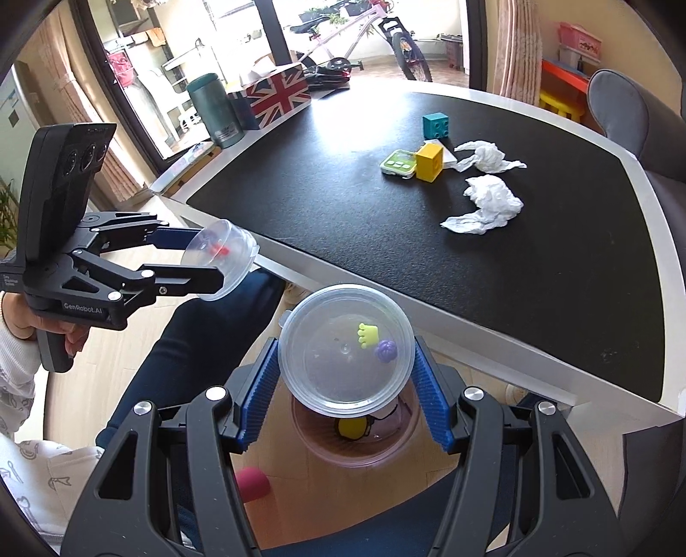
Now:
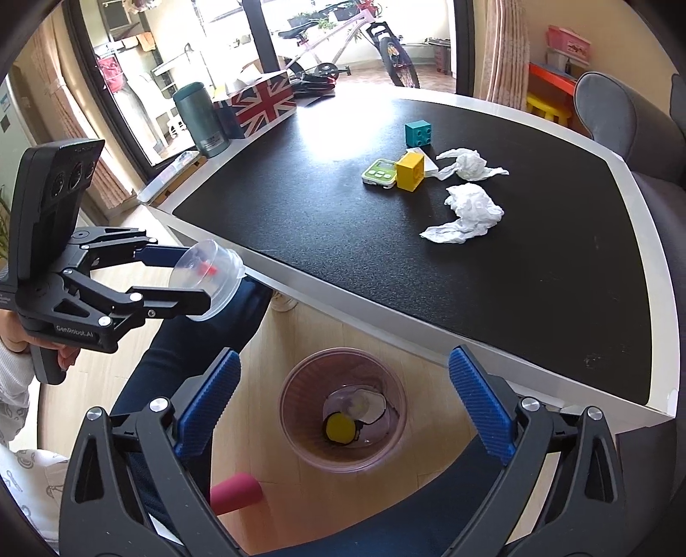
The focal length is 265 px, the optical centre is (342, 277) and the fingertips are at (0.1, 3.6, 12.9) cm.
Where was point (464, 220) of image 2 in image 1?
[485, 211]
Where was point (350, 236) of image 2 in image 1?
[369, 225]
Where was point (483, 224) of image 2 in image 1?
[503, 216]
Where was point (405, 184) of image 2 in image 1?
[425, 175]
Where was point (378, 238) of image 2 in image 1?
[398, 227]
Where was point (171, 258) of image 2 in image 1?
[182, 240]
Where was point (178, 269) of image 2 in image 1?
[189, 250]
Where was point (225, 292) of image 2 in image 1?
[237, 272]
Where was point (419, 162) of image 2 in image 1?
[438, 153]
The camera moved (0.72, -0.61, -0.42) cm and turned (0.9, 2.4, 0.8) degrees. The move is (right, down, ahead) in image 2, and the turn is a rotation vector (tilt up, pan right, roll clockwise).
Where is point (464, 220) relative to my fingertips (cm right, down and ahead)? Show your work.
In image 1: (485, 211)
Lens distortion: too large to triangulate
Depth ≈ 21.2 cm
Right of the camera ≈ 10.8 cm
Down from the camera ≈ -5.0 cm
Offset = (right, down, depth) - fingertips = (10.8, -5.0, 21.2) - (0.1, 3.6, 12.9) = (10.7, -8.6, 8.3) cm
Between the fingers? no
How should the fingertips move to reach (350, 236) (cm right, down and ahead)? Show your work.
In image 1: (369, 225)
Lens distortion: small
With the camera's turn undone = (369, 225) rotated by (-0.9, -2.4, -0.8) degrees = (357, 229)
Shift in x = 357 - 350 = 7 px, too small to triangulate
Depth ≈ 24.4 cm
Right of the camera = (x - centre x) * depth / focal length = (350 - 342) * 24.4 / 265 = 0.7 cm
Down from the camera = (y - centre y) * depth / focal length = (236 - 277) * 24.4 / 265 = -3.8 cm
Offset = (right, down, depth) - fingertips = (0.7, -3.8, 24.4) - (0.1, 3.6, 12.9) = (0.6, -7.4, 11.5) cm
Between the fingers? no
